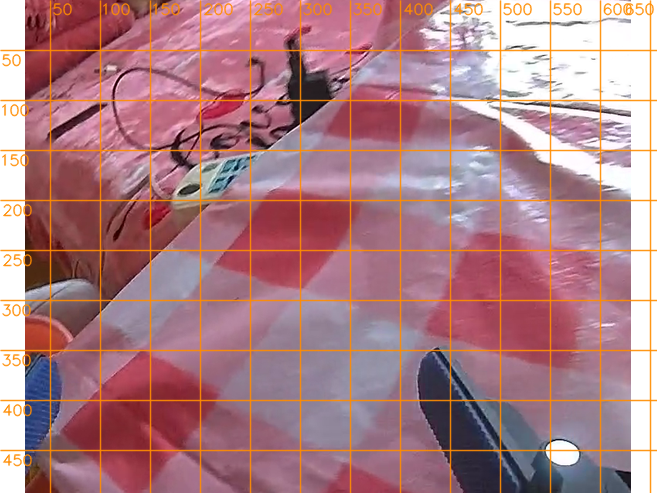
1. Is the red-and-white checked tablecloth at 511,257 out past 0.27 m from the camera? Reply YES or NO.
NO
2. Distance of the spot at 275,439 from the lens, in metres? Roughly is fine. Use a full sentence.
The distance from the camera to the spot at 275,439 comes out to 0.16 m.
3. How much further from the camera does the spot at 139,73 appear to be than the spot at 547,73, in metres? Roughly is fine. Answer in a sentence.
The distance from the camera to the spot at 139,73 exceeds that to the spot at 547,73 by 0.72 m.
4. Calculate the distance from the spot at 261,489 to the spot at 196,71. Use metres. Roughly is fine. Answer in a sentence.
The spot at 261,489 and the spot at 196,71 are 0.83 m apart.
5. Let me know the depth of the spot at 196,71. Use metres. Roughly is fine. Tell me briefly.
The spot at 196,71 sits 0.83 m from the camera.
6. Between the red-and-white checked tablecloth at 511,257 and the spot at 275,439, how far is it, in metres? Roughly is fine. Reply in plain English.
Straight-line distance, the spot at 275,439 to the red-and-white checked tablecloth at 511,257: 0.11 m.
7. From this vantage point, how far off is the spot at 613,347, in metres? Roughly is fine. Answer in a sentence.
The camera is separated from the spot at 613,347 by 0.14 m.
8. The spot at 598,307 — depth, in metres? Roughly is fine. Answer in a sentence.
In camera coordinates, the spot at 598,307 has a depth of 0.16 m.
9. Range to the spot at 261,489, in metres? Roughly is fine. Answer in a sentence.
The spot at 261,489 appears at a camera distance of 0.14 m.
